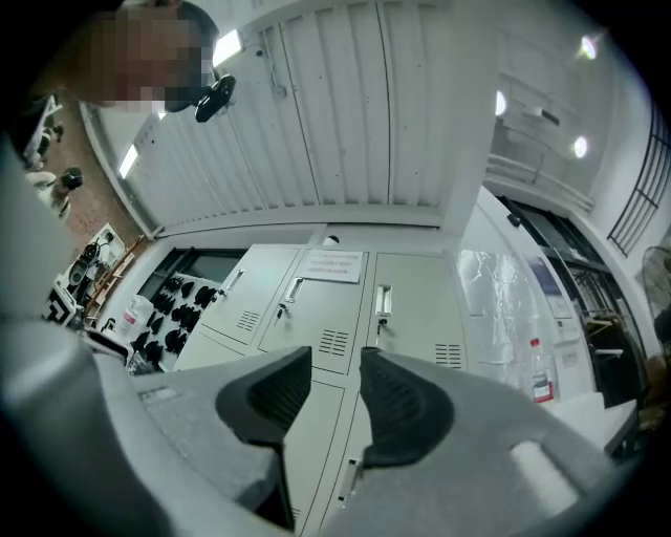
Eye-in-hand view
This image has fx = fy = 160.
- more distant: the spot at (442, 218) or the spot at (406, 262): The spot at (442, 218)
- the spot at (326, 399) distance to camera: 1.0ft
- the spot at (401, 222) camera range: 4.6ft
- Euclidean the spot at (396, 318)–the spot at (326, 399): 0.9ft
- the spot at (442, 218) ↔ the spot at (282, 224) distance: 5.4ft
- distance from camera to the spot at (233, 194): 5.8ft
